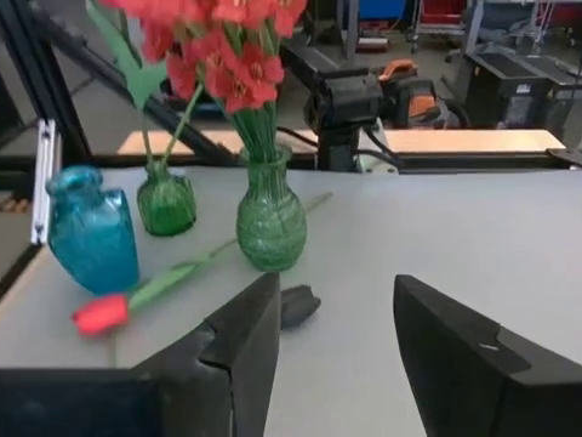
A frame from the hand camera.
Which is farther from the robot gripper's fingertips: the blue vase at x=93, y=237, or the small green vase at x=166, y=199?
The small green vase
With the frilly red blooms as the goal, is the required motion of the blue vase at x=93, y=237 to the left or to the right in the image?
Right
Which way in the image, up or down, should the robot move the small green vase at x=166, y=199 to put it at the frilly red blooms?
Up
